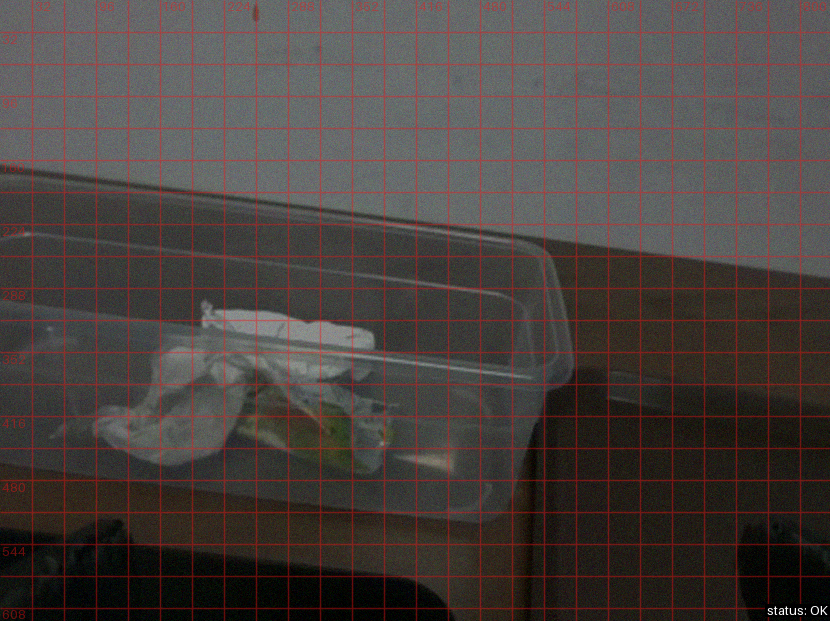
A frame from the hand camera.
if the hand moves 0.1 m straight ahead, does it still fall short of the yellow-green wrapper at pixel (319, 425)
yes
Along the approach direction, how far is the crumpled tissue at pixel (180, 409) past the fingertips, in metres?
The crumpled tissue at pixel (180, 409) is 0.160 m ahead.
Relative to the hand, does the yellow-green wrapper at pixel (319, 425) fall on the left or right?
Left, I think.
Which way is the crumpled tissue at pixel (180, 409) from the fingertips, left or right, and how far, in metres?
It's 0.110 m to the left.
